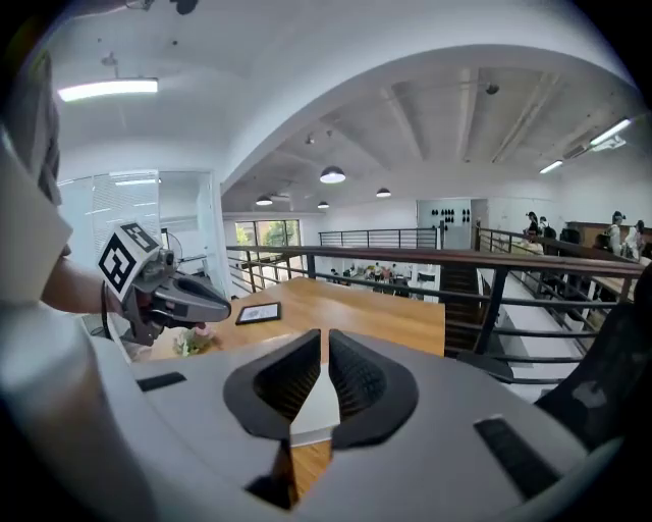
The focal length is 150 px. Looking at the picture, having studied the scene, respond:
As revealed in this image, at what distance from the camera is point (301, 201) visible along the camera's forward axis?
231.30 inches

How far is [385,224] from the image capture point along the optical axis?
601.7cm

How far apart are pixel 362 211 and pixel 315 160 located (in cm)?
304.1

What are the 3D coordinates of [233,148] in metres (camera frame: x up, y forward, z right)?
(1.708, 1.895, -1.444)

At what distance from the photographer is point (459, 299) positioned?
0.649 m

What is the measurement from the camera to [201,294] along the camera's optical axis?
198mm

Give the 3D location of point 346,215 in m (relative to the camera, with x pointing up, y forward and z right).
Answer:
(1.975, 7.019, 0.943)

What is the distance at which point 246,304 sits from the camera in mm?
785

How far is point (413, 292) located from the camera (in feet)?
2.721

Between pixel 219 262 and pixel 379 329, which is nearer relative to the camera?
pixel 379 329

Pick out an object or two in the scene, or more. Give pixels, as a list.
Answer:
- box (314, 409)

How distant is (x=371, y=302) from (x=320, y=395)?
555 mm

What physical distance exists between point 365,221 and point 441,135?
4.276 m

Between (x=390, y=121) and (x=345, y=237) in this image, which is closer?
(x=390, y=121)

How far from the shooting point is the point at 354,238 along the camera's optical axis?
7034mm

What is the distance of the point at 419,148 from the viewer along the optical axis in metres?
3.593

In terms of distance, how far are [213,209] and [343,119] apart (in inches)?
125.48

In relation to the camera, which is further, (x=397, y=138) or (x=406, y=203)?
(x=406, y=203)
